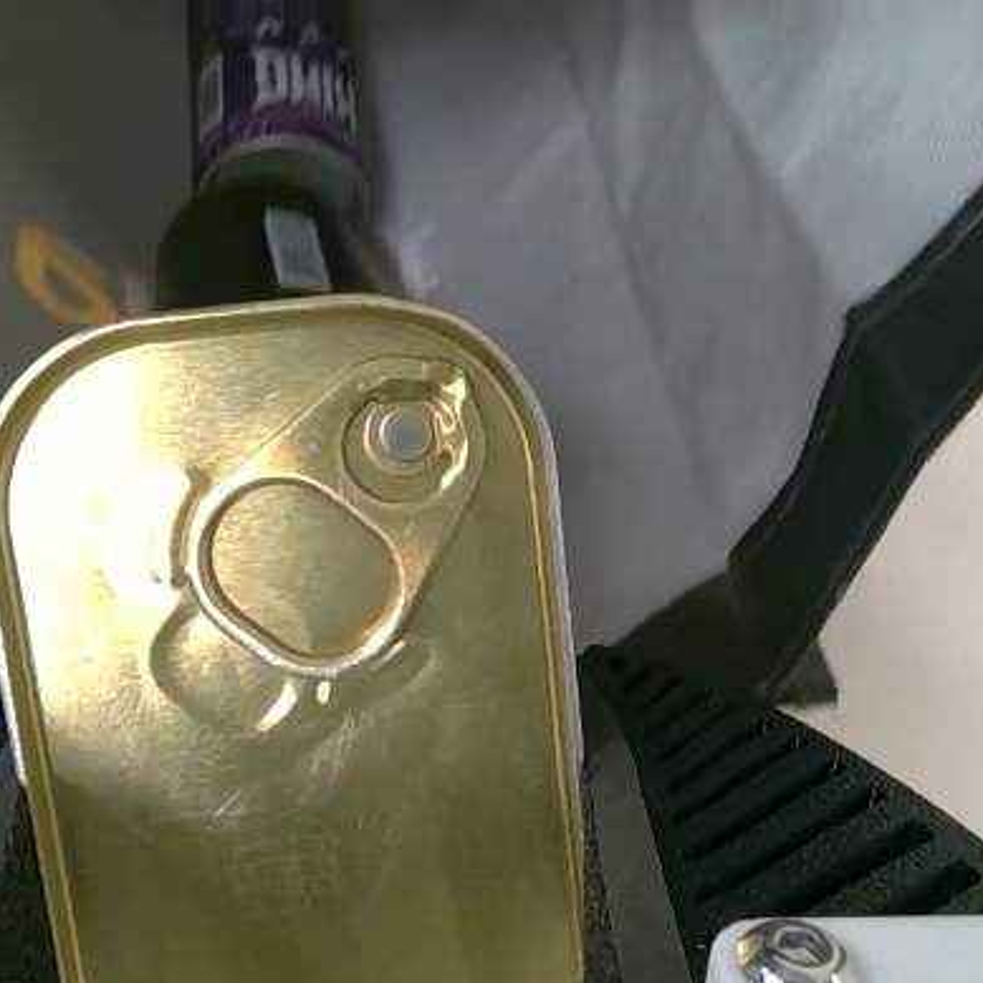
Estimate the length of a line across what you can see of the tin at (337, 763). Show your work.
Actual span ~ 5.3 cm
Edges: (32, 797), (577, 738)
Span in pixels = sqrt((577 - 32)**2 + (797 - 738)**2) = 548 px
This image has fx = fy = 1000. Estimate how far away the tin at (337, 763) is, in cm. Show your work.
Depth = focal length * actual span / span in pixels = 1000 * 5.3 / 548 = 9.7 cm
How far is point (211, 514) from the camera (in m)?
0.094
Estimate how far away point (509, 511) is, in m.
0.097
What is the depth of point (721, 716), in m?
0.099
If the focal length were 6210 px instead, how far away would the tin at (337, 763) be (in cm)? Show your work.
Depth = focal length * actual span / span in pixels = 6210 * 5.3 / 548 = 60.1 cm
